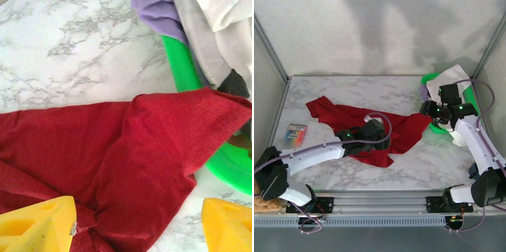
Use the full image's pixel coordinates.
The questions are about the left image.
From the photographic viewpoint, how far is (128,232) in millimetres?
294

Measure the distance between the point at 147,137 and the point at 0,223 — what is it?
0.22 metres

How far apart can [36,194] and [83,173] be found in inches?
3.81

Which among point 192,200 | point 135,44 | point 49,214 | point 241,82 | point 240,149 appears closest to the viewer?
point 49,214

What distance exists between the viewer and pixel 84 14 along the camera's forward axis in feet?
1.21

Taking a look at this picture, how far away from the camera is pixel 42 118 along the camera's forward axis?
37.9 centimetres

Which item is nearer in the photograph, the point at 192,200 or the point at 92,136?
the point at 192,200

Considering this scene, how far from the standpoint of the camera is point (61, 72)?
0.38 m

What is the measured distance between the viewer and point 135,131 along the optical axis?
0.937 feet

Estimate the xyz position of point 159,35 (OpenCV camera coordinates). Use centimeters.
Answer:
(5.0, -13.4, 30.4)

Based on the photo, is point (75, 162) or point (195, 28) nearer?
point (195, 28)

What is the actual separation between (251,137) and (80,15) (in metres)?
0.34

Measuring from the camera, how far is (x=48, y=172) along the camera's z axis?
0.36 m

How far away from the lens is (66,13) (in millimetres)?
387

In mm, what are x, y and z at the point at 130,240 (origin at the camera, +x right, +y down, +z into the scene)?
(7, 163, 292)

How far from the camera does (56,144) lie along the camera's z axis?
0.36m

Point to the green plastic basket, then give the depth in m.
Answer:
(180, 67), 0.189 m

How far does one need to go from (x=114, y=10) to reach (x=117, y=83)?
124 millimetres
